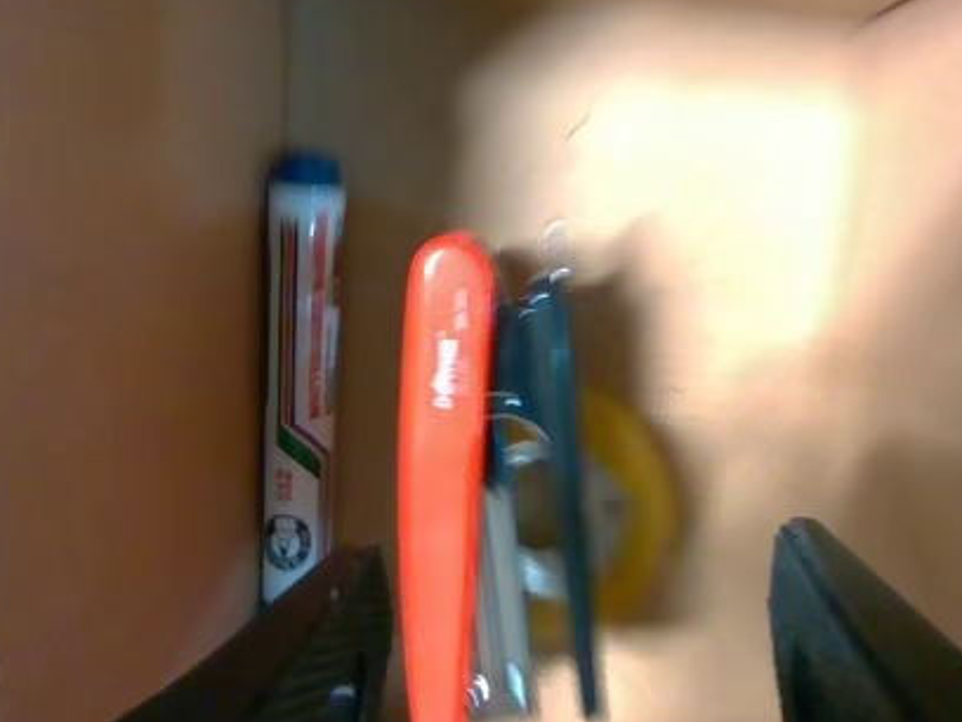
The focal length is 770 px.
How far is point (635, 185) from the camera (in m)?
0.180
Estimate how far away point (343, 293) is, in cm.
18.0
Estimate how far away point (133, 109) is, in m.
0.112
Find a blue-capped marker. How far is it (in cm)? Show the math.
Pixel: (300, 404)
Edges: (266, 379), (336, 381)
Span in the image = √((336 − 266)² + (381 − 379)²) = 70 px
Physical span ≈ 1.5 cm
Distance = focal length × physical span ÷ span in the image = 770 × 1.5 ÷ 70 = 16.5 cm
